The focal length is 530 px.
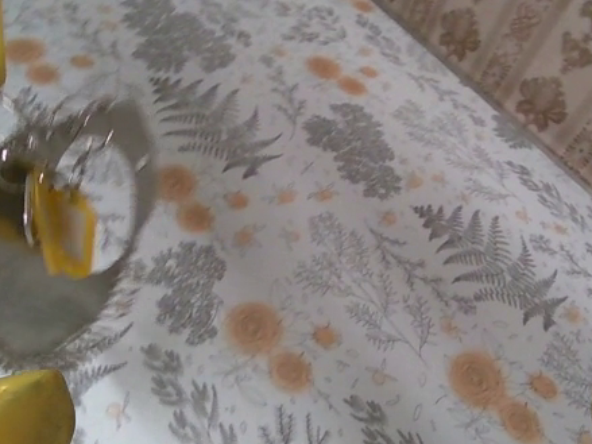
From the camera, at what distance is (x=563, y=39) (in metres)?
0.550

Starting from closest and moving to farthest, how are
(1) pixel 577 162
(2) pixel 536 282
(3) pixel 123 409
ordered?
(3) pixel 123 409 → (2) pixel 536 282 → (1) pixel 577 162

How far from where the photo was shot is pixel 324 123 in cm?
53.4

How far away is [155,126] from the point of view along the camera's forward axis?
48.9 centimetres

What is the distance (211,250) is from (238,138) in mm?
128

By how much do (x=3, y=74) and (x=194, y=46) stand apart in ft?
1.425

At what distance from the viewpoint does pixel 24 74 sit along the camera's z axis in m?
0.497

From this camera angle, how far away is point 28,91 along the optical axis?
48.6 cm

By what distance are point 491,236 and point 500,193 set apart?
0.201ft

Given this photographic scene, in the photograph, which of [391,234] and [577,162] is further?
[577,162]

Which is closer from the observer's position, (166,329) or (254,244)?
(166,329)

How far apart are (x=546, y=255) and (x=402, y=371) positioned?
199 millimetres

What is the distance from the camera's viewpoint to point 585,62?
21.19 inches

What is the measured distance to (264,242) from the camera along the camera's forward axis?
0.436 metres

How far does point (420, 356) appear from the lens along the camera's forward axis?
401 millimetres

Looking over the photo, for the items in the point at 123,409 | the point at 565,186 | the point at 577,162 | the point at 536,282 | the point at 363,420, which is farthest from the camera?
the point at 577,162

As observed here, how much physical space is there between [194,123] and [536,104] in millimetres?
399

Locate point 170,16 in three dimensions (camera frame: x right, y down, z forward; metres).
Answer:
(-0.143, -0.233, 0.593)

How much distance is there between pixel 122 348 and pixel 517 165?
429 mm

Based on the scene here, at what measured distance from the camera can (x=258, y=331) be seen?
0.390 meters

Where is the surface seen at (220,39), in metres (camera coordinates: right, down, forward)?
(-0.085, -0.204, 0.585)

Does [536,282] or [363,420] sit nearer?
[363,420]

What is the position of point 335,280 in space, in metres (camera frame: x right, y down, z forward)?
(0.032, 0.046, 0.427)
